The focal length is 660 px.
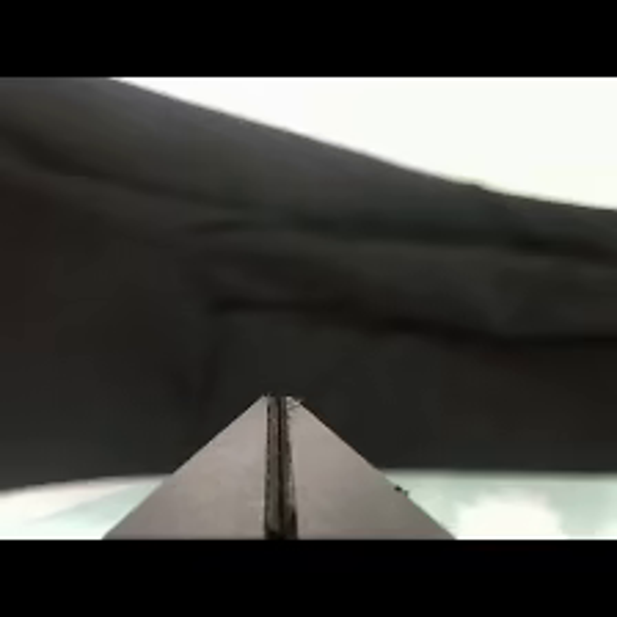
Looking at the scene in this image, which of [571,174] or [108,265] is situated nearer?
[108,265]

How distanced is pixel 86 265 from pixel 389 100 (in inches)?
7.83

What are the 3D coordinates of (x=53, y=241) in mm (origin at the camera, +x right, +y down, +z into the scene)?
(-104, -35, 294)

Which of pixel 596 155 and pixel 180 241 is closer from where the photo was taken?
pixel 180 241

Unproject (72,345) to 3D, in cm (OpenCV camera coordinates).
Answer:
(-9.5, 1.2, 29.3)

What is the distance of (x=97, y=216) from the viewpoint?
305 mm

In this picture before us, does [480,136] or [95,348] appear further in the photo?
[480,136]

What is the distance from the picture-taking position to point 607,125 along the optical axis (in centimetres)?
47.0

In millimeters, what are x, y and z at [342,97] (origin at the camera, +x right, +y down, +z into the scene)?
(31, -123, 366)

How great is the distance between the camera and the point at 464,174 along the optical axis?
15.96 inches

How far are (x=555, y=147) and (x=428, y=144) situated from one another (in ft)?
0.357

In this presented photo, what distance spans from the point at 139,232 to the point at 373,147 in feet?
0.478

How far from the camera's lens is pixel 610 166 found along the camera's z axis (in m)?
0.470

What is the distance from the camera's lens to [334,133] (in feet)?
1.191

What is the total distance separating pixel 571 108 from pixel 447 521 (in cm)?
29.0

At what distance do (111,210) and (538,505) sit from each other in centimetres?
31.6

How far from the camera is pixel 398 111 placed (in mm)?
384

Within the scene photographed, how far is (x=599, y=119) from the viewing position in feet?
1.529

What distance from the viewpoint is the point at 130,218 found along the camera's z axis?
311mm

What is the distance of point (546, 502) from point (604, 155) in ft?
0.802

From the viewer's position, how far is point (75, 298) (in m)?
0.296
